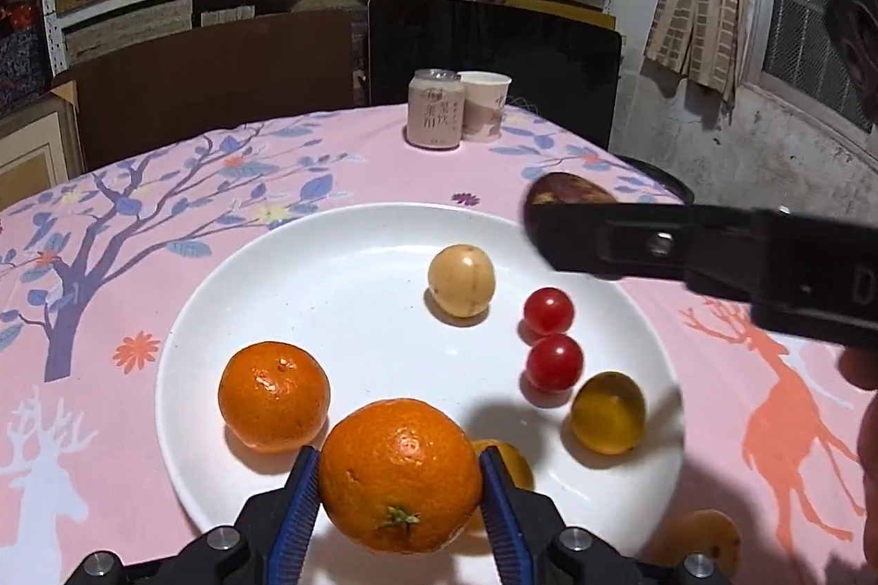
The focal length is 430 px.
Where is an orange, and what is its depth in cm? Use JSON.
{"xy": [398, 466], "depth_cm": 10.1}
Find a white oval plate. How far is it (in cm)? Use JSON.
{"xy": [336, 284], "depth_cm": 26.1}
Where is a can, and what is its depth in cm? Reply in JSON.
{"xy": [437, 92], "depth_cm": 40.9}
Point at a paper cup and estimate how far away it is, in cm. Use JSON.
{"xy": [487, 90], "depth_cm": 43.1}
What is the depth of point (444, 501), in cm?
9.9
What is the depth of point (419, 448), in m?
0.10
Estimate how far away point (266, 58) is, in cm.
97.7
